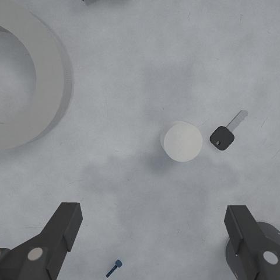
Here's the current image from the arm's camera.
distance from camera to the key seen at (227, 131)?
20.1cm.
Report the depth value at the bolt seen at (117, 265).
21.6cm.
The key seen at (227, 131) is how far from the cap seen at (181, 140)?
5.5cm.
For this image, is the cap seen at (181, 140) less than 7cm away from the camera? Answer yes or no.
No.
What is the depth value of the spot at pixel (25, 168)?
20.3cm.
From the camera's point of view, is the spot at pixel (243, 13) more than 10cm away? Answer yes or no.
Yes.
